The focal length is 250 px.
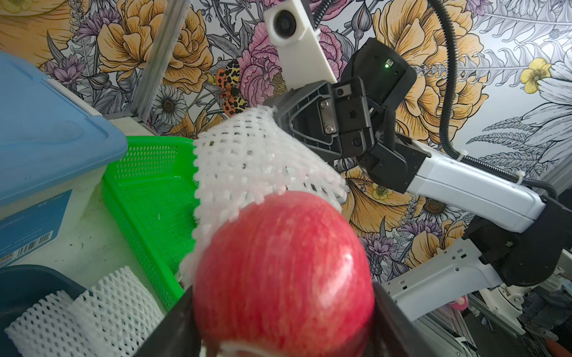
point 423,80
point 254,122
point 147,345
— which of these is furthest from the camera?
point 423,80

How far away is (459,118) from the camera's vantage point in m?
0.62

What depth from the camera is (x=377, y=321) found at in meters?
0.09

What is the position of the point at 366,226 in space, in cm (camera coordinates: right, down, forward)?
(24.0, 13.1, 77.5)

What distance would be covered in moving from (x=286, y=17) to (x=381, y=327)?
23.4cm

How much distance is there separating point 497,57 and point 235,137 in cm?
70.7

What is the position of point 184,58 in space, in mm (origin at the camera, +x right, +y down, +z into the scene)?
(-303, -336, 737)

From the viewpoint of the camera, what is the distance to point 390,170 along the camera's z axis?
32.6 cm

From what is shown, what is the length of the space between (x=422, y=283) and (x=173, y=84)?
2.615 ft

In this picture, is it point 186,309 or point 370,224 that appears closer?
point 186,309

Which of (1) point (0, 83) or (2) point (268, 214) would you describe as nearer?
(2) point (268, 214)

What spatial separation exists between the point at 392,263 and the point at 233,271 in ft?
2.70

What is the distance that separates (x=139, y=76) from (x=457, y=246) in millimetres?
879

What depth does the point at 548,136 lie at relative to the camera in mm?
594

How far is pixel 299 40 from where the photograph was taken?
0.23m

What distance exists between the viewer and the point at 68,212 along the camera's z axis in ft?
1.24

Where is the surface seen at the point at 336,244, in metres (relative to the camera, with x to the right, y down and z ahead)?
(0.016, 0.020, 0.084)

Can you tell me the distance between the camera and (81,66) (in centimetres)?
56.6

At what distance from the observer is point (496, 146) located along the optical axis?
0.63 m

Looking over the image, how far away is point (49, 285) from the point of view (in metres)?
0.32

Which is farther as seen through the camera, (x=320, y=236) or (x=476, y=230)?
(x=476, y=230)

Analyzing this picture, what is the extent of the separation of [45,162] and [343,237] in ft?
1.14

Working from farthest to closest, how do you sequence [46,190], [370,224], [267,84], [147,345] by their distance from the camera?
[370,224], [267,84], [46,190], [147,345]
